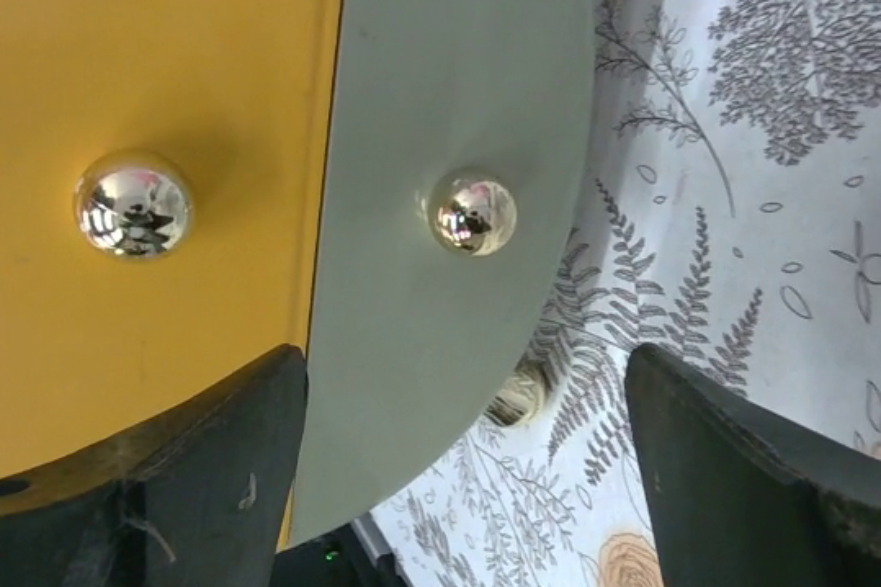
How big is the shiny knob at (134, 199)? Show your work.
Physical span ≈ 2.0 cm
Edge pixels: (134, 152), (134, 257)
Span in pixels = 257 - 152 = 105 px
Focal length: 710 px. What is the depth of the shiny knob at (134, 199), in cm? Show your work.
Distance = focal length · physical span / span in pixels = 710 · 2.0 / 105 = 13.5 cm
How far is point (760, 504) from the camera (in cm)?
8.0
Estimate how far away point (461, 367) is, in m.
0.21
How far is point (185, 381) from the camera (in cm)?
16.5
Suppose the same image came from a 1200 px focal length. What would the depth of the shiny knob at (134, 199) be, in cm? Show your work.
Distance = focal length · physical span / span in pixels = 1200 · 2.0 / 105 = 22.9 cm
